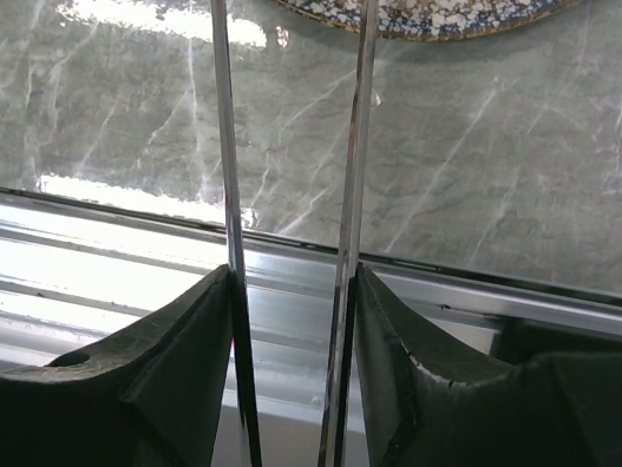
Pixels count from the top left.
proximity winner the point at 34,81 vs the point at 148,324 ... the point at 148,324
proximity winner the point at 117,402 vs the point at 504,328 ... the point at 117,402
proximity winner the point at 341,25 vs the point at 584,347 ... the point at 341,25
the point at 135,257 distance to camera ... 24.2 cm
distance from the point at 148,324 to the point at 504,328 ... 19.6 cm
